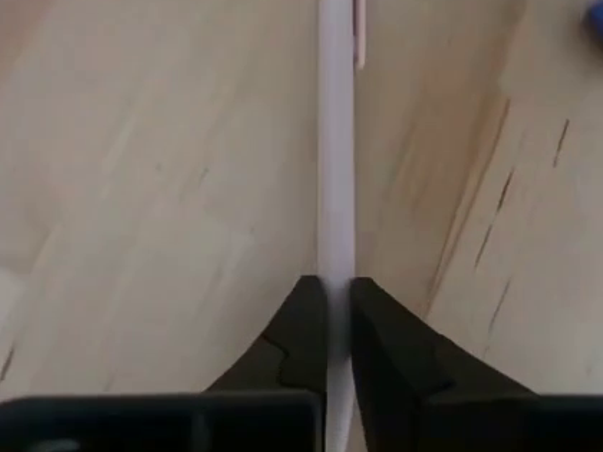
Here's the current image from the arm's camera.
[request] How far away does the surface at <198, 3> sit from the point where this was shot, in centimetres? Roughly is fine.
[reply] Around 11 centimetres.
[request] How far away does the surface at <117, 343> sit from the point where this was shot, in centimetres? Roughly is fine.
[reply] Around 10 centimetres.
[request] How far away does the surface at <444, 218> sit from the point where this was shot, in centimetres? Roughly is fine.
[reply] Around 10 centimetres.
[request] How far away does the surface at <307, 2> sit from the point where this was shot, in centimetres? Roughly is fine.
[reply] Around 11 centimetres.
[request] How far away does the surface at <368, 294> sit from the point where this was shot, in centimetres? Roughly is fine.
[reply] Around 9 centimetres.
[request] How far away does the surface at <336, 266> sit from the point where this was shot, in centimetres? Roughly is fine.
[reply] Around 10 centimetres.
